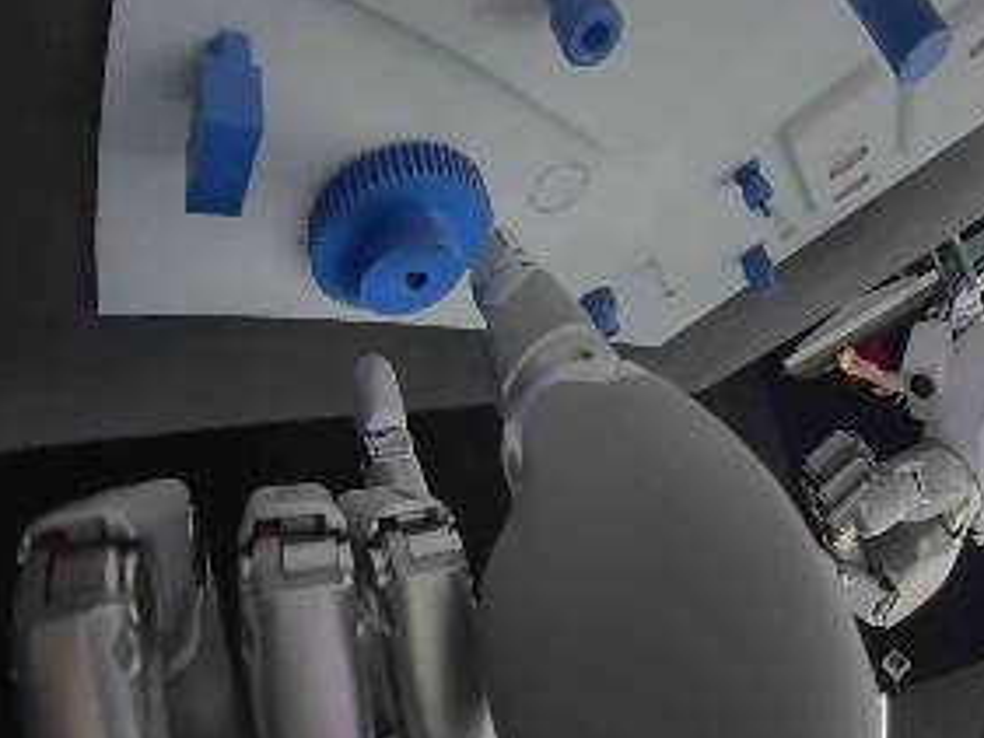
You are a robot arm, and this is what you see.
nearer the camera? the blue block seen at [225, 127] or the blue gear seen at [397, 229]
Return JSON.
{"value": "blue block"}
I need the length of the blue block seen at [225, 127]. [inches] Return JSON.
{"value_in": 1.2}
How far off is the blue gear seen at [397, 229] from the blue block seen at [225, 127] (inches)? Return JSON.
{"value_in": 2.4}
